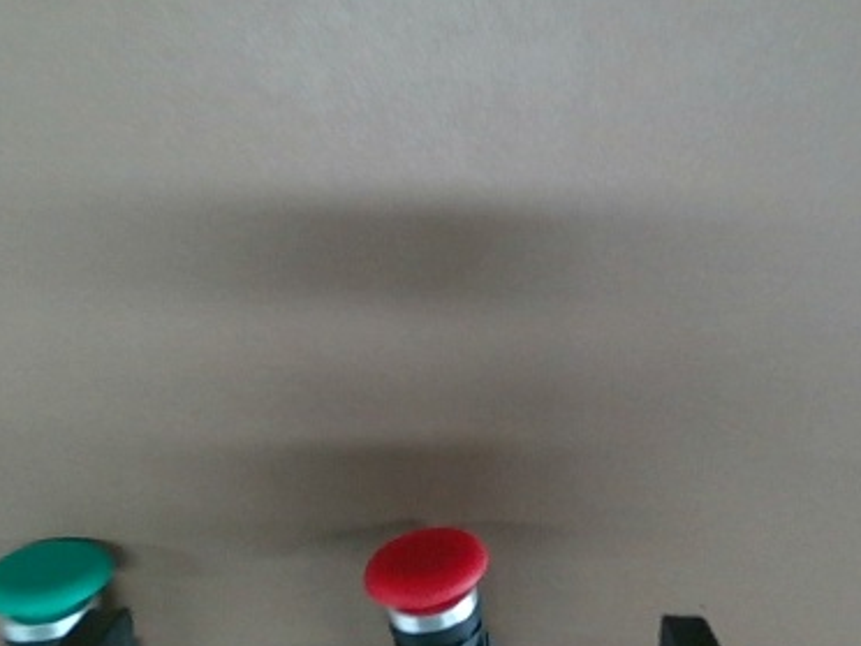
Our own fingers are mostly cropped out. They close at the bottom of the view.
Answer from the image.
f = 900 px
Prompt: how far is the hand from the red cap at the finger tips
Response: 111 millimetres

